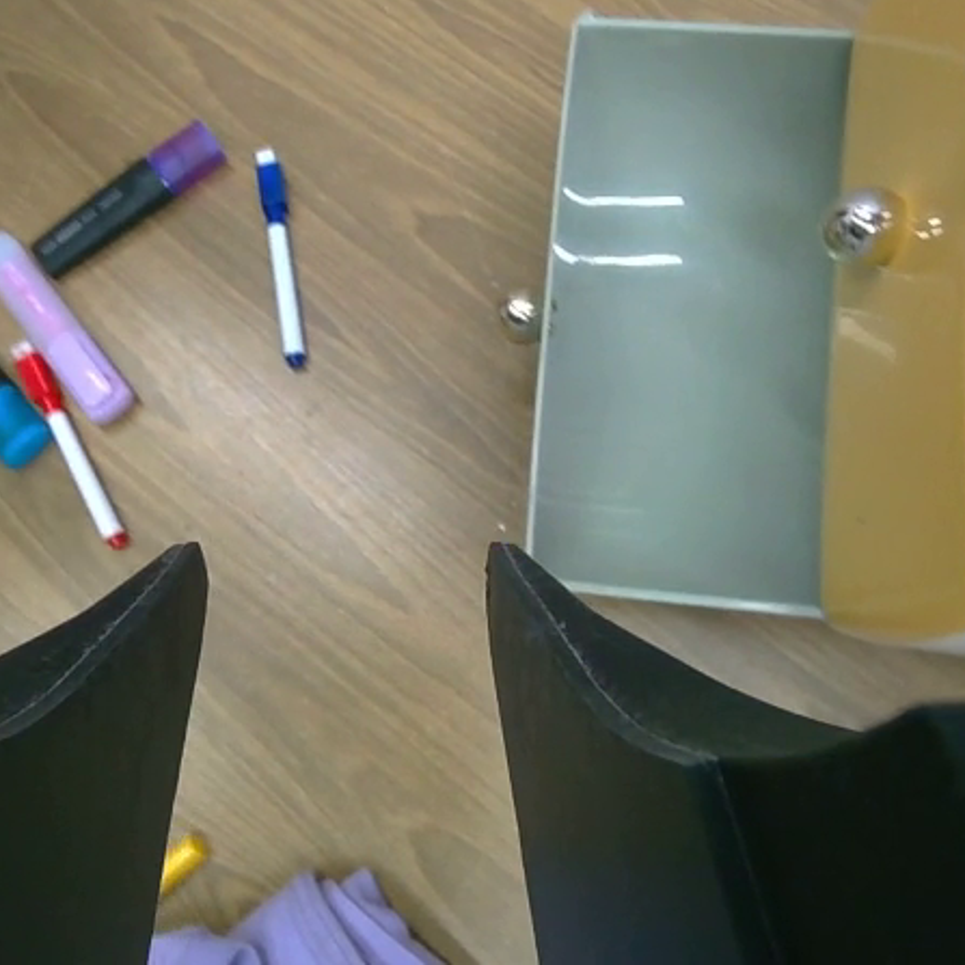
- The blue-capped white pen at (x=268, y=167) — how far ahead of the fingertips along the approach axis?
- Roughly 29.1 centimeters.
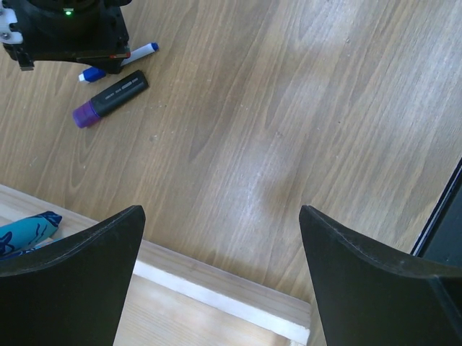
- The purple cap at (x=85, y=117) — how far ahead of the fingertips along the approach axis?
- Roughly 20.2 centimeters.
